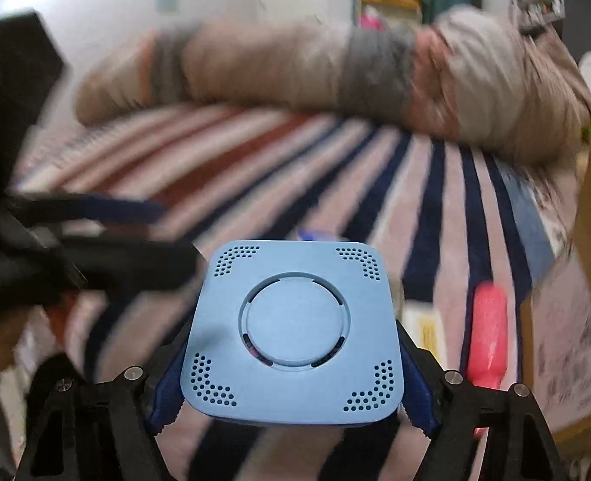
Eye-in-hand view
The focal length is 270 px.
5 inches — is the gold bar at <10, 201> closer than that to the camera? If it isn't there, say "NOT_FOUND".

NOT_FOUND

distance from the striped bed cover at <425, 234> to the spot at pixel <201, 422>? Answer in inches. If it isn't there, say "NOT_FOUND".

10.7 inches.

